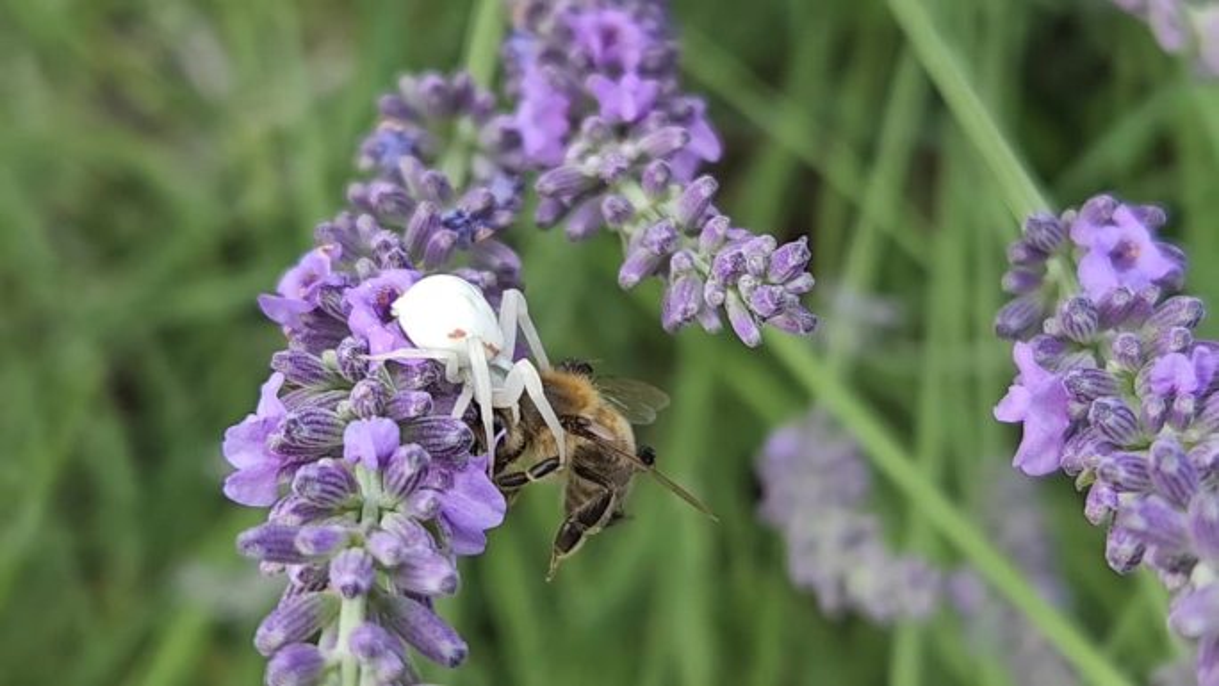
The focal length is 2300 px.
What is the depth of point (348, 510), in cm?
12.2
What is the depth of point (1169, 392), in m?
0.124
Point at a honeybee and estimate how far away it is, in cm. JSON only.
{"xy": [585, 449], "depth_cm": 14.9}
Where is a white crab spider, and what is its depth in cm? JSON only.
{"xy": [476, 348], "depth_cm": 13.1}
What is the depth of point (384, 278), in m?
0.131
